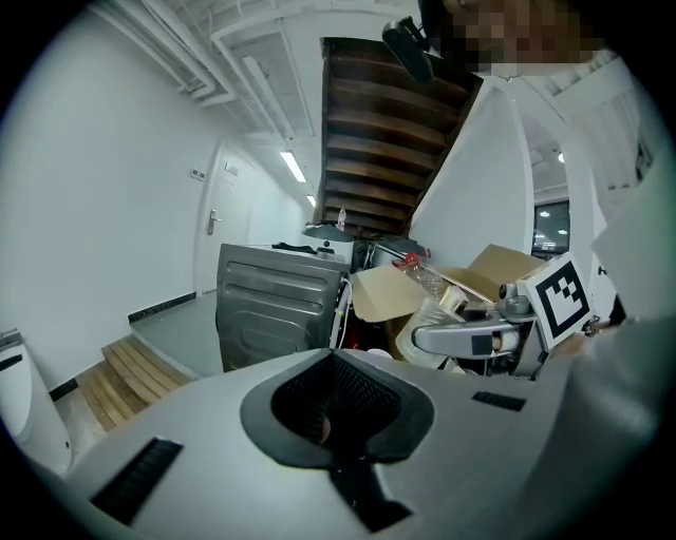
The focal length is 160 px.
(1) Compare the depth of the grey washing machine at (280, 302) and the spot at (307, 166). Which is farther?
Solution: the spot at (307, 166)
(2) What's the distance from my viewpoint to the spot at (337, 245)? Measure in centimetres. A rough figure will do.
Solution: ~138 centimetres
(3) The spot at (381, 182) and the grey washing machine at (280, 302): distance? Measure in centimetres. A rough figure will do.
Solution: ~185 centimetres
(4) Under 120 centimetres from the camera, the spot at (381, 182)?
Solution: nope
